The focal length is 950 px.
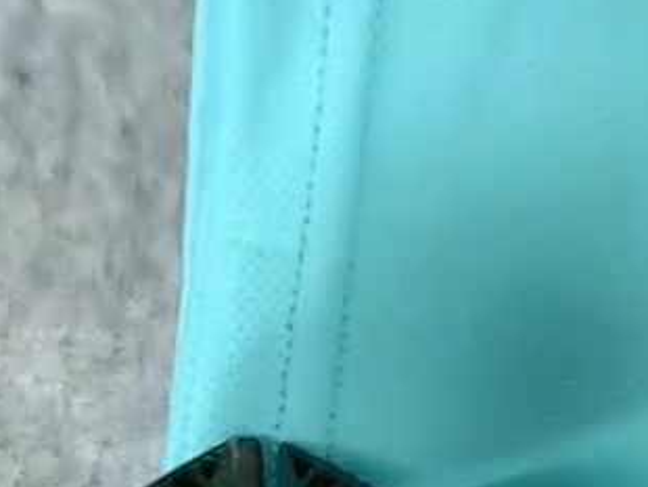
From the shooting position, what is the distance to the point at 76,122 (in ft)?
0.437

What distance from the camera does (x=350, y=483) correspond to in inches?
4.56

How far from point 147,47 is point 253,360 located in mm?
46

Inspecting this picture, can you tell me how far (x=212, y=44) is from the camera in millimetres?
127

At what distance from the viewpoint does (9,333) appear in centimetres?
14.6

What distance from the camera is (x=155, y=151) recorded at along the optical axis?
13.5 centimetres

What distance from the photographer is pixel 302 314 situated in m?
0.136

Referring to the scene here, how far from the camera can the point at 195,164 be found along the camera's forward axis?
13.4 cm

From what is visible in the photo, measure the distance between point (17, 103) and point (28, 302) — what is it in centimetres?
3.1

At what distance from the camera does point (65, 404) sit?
152 millimetres

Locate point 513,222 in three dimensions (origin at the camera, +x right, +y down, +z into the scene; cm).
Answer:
(2.7, -0.3, 13.5)

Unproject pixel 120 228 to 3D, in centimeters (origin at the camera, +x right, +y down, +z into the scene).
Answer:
(-3.0, -0.2, 14.0)

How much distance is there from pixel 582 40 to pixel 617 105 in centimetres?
1.0

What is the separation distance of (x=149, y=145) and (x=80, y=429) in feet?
0.167

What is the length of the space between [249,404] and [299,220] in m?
0.028

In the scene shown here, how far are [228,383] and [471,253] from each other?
4.0 centimetres

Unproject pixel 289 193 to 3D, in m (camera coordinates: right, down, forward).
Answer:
(-0.005, -0.007, 0.132)

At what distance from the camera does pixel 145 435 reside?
155mm
